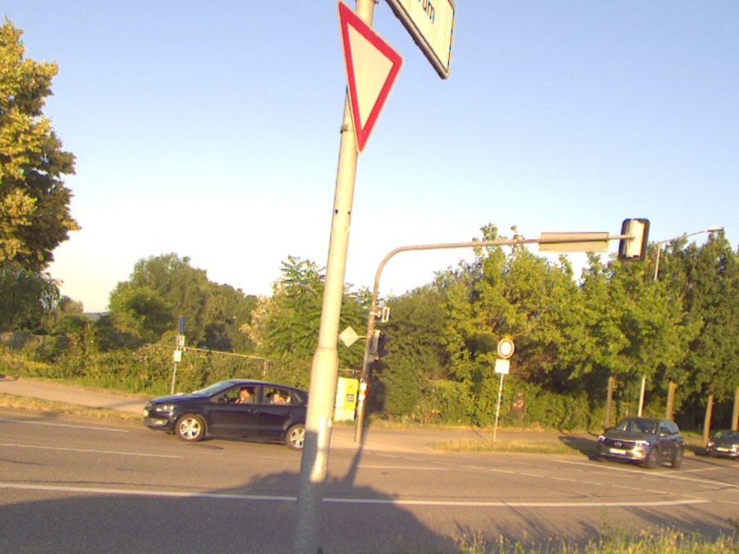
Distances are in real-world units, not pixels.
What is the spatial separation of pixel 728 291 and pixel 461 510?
33.3 m

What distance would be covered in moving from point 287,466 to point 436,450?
383 inches

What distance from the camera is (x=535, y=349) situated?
120 feet

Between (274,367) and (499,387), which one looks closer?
(274,367)

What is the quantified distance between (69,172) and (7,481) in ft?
52.5

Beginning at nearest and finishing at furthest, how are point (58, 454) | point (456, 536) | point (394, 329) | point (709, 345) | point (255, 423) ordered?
point (456, 536) → point (58, 454) → point (255, 423) → point (394, 329) → point (709, 345)

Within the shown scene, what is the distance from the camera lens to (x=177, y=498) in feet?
29.8

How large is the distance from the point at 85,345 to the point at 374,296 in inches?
482

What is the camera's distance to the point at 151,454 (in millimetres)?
13532

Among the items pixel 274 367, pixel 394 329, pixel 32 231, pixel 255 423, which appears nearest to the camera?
pixel 255 423

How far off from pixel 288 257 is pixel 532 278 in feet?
32.5

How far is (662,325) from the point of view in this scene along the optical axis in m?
31.1

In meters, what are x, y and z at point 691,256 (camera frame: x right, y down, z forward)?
(16.62, -0.95, 42.39)

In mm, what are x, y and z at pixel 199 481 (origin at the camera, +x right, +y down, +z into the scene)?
(-2363, 2725, 10848)

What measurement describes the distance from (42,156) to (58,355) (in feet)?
54.3

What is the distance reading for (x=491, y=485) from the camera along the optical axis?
587 inches

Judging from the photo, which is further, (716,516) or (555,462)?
(555,462)

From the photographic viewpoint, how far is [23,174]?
2294 centimetres

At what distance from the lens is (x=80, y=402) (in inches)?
884

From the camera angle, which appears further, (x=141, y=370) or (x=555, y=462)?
(x=141, y=370)

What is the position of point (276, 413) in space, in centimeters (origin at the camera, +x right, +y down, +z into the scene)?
(-203, 288, 1739)

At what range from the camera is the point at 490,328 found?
34439 mm

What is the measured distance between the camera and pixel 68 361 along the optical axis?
34468 millimetres
